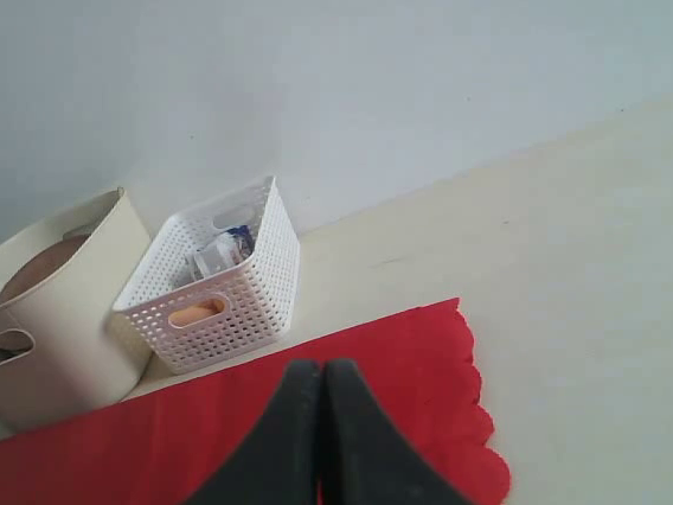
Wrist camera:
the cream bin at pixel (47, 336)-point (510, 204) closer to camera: The cream bin at pixel (47, 336).
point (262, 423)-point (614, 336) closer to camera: Point (262, 423).
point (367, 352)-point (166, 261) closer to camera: Point (367, 352).
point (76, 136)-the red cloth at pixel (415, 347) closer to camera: The red cloth at pixel (415, 347).
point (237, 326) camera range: 53 centimetres.
